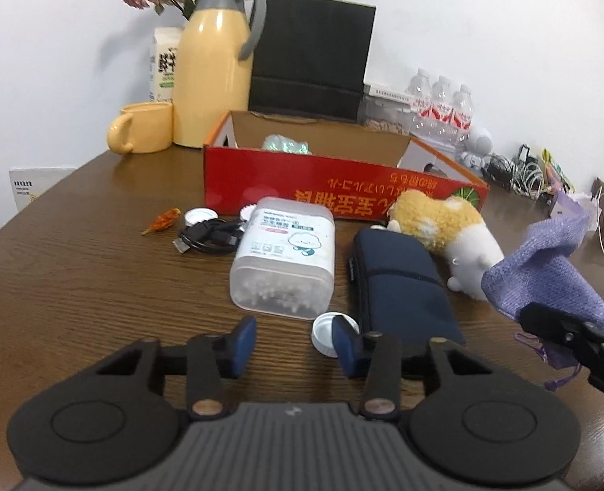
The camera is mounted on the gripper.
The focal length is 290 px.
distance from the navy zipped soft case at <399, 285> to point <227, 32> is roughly 45.5 cm
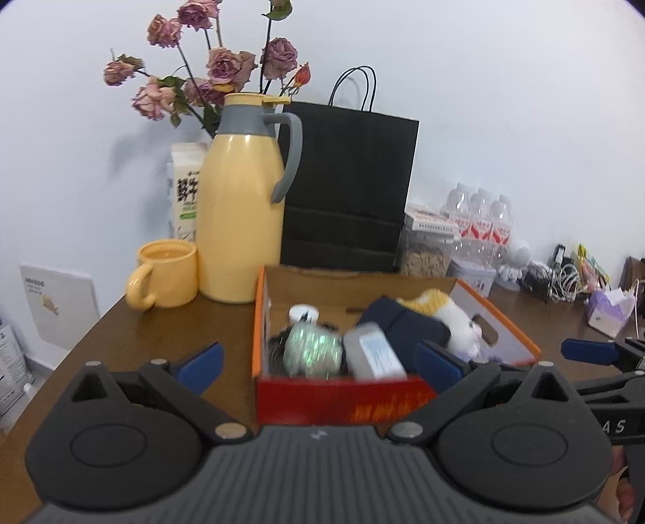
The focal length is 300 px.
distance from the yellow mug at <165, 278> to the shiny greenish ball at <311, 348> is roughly 24.4 cm
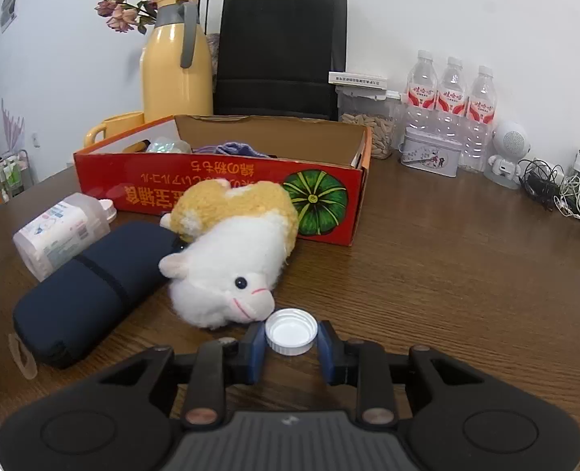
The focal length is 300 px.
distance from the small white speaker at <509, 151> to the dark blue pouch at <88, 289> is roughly 67.2 cm
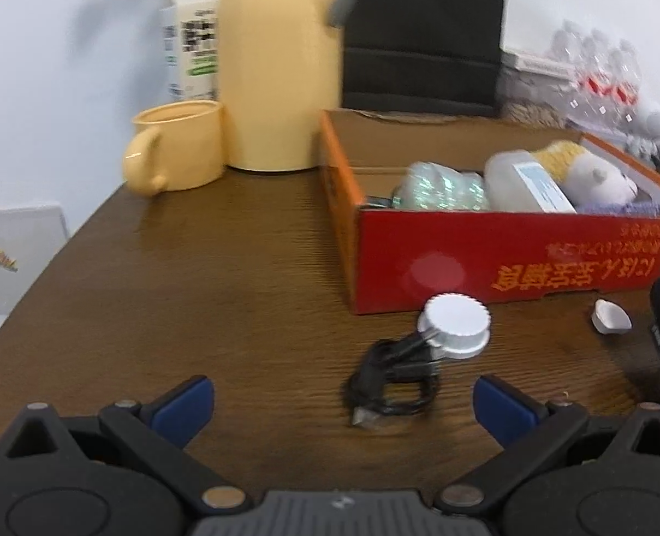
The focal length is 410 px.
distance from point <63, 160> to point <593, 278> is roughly 89.3 cm
